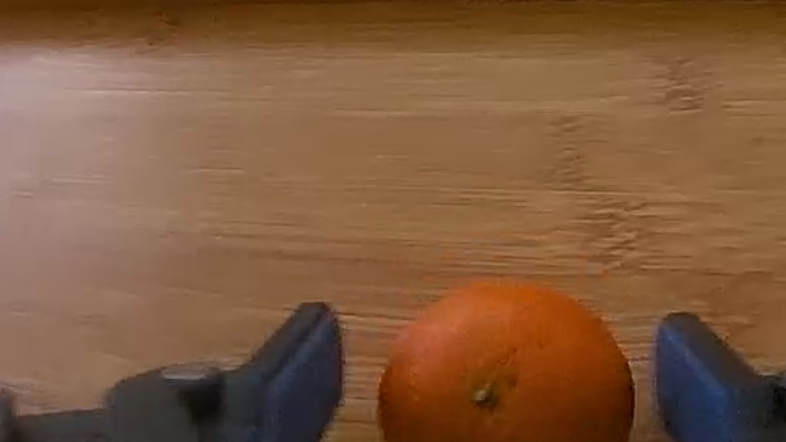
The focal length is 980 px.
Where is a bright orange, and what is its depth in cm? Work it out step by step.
Location: (501, 399)
Opposite edges: (378, 407), (633, 407)
Span in the image = 633 - 378 = 255 px
True span ≈ 3.9 cm
Distance from the camera = focal length * true span / span in the image = 980 * 3.9 / 255 = 15.0 cm
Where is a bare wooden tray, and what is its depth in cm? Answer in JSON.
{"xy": [93, 168], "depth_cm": 22.6}
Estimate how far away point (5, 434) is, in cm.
7.6
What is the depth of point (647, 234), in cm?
19.5
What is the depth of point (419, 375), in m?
0.144
